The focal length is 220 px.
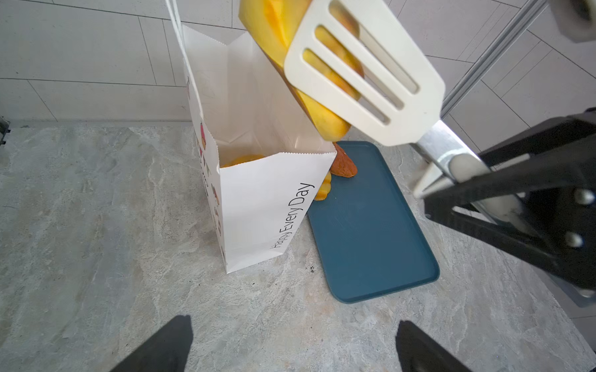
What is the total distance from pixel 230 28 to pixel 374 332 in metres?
0.61

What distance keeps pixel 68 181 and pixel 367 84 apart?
0.54 meters

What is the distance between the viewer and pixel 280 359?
33.7 centimetres

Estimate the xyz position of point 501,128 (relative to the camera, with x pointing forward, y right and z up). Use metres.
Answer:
(0.680, 0.604, 0.157)

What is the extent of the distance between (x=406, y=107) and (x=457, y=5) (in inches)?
25.39

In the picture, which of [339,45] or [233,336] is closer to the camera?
[339,45]

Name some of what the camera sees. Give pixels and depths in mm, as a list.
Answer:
- paper bag (263, 200): 238 mm

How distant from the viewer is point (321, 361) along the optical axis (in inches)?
13.77

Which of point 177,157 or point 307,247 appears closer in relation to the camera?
point 307,247

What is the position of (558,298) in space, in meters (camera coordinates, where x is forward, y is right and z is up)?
(0.548, 0.647, -0.261)

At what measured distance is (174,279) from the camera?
36.1 centimetres

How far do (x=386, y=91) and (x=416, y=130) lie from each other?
2.8 centimetres

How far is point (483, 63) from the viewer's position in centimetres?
69.6

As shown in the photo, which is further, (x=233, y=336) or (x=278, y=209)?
(x=233, y=336)

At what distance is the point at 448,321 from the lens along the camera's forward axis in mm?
442

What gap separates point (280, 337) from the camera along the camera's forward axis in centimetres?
35.5

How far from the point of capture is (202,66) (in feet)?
0.98

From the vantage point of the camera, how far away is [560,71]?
563 mm
